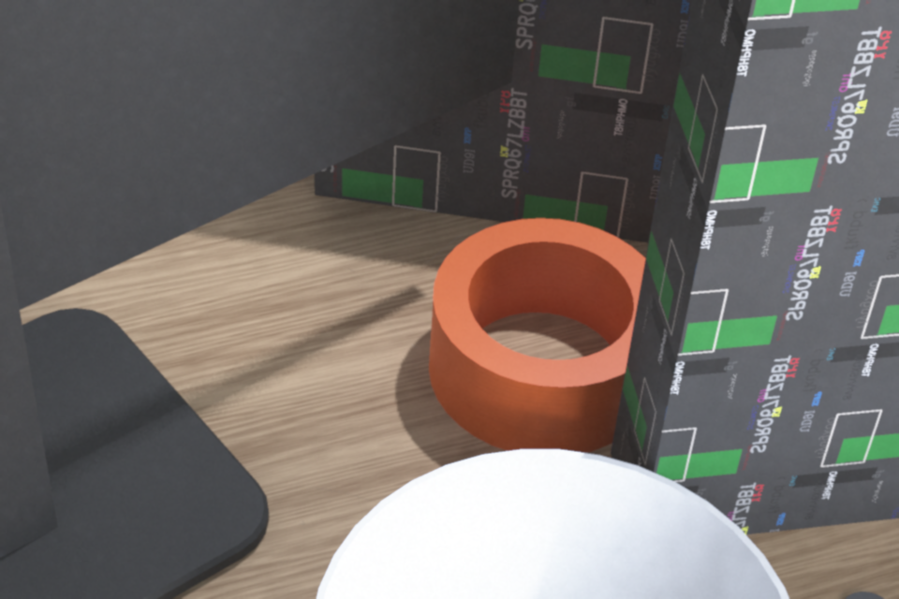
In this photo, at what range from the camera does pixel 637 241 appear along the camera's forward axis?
905 mm

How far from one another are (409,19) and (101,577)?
265mm

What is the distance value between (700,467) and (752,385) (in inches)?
2.02

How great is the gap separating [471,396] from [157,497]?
145mm

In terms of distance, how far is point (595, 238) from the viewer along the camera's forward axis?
835 mm

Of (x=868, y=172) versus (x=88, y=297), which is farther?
(x=88, y=297)

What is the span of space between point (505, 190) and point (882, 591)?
0.904ft

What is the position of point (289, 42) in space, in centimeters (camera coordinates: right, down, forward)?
(-6.3, -10.2, 70.0)

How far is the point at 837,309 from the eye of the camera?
67.7 centimetres

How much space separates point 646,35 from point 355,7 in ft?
0.537

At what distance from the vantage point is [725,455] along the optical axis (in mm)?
731

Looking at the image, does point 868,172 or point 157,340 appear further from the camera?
point 157,340

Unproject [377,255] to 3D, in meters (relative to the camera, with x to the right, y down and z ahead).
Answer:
(-0.036, -0.022, 0.888)

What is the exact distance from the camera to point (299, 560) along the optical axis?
0.754 meters

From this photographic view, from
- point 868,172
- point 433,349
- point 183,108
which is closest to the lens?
point 868,172

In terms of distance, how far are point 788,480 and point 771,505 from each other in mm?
17

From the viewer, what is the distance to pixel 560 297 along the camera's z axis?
2.809 ft

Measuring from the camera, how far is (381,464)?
2.602 feet

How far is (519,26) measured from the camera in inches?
32.33

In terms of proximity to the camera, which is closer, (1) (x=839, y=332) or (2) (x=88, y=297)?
(1) (x=839, y=332)

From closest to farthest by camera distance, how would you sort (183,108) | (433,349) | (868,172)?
(868,172) < (183,108) < (433,349)

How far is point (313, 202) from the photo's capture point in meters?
0.913

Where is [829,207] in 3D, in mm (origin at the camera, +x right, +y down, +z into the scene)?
(137, -33, 636)
